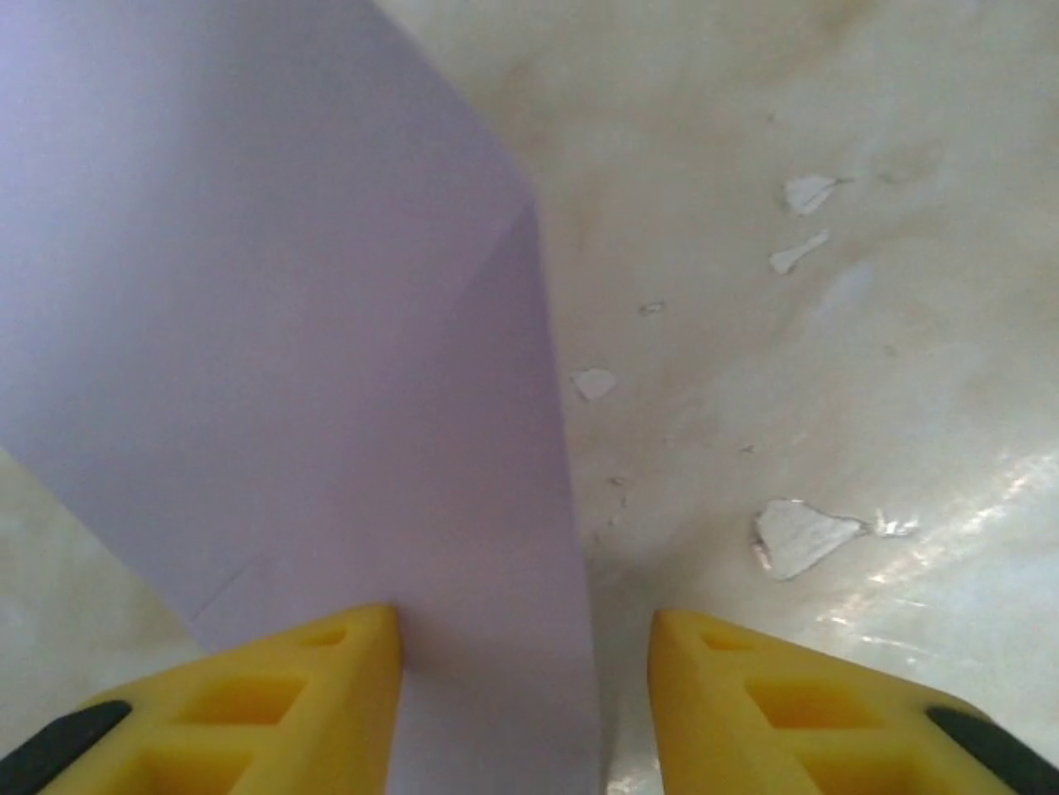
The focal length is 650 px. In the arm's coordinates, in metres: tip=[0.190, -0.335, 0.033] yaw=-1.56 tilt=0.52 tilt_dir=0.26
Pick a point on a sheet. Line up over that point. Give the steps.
Sheet: pixel (282, 332)
Spot straight below the gripper: (539, 606)
Gap right in the picture: about -0.049 m
Gap up in the picture: about 0.049 m
Picture right, in the arm's axes = (cos(yaw), sin(yaw)) = (cos(-1.56), sin(-1.56)) = (0.011, -1.000)
Picture up, in the arm's axes = (-sin(yaw), cos(yaw)) = (1.000, 0.011)
Move = gap right * picture right + gap up * picture up = -0.049 * (0.011, -1.000) + 0.049 * (1.000, 0.011) = (0.048, 0.050) m
New position = tip + move = (0.190, -0.335) + (0.048, 0.050) = (0.238, -0.285) m
Distance to move = sqrt(0.048^2 + 0.050^2) = 0.069 m
Lined up already (within 0.02 m)? 0.069 >= 0.02, so no
